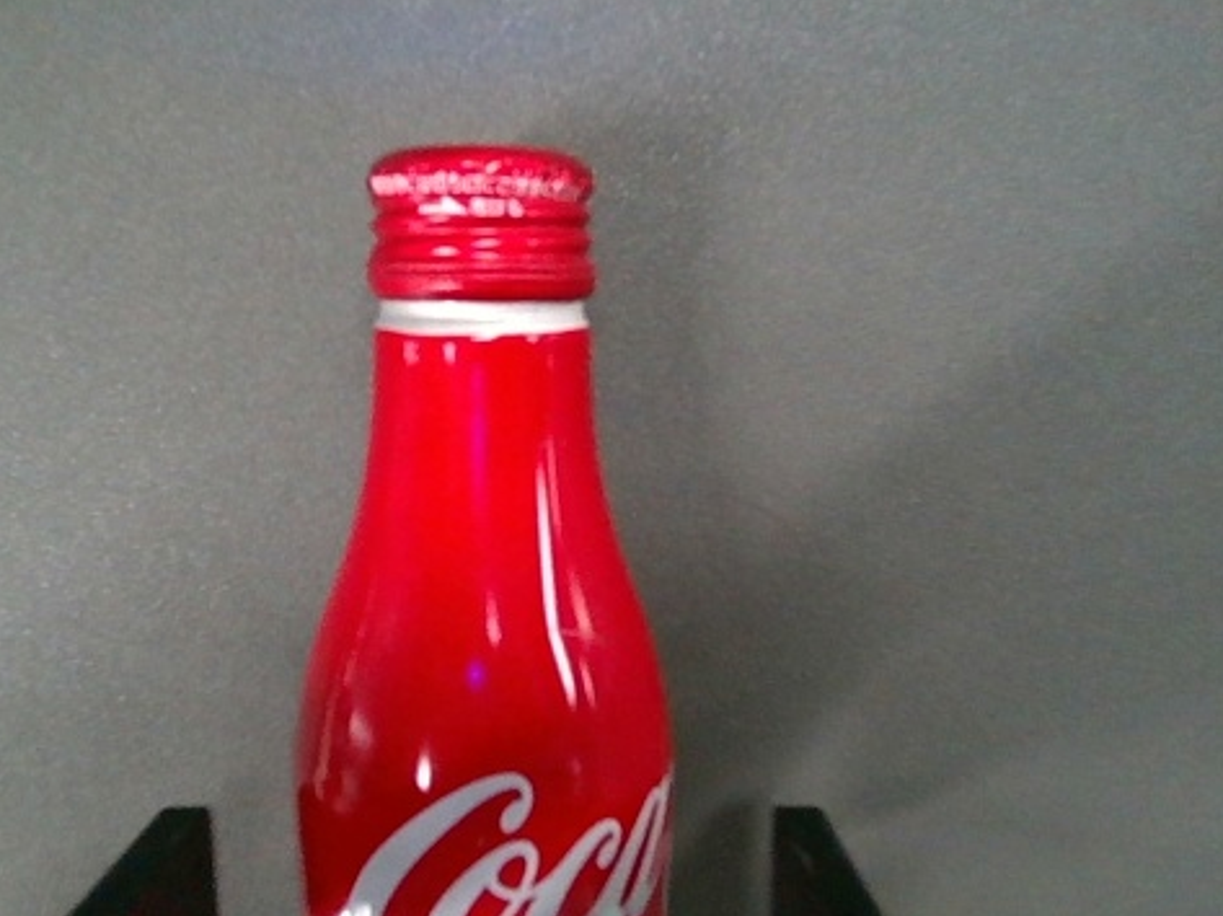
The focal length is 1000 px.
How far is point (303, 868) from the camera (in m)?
0.12
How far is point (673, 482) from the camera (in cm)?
15.2
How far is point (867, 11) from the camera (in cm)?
13.9
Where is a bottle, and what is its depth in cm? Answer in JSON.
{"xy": [484, 733], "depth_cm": 11.0}
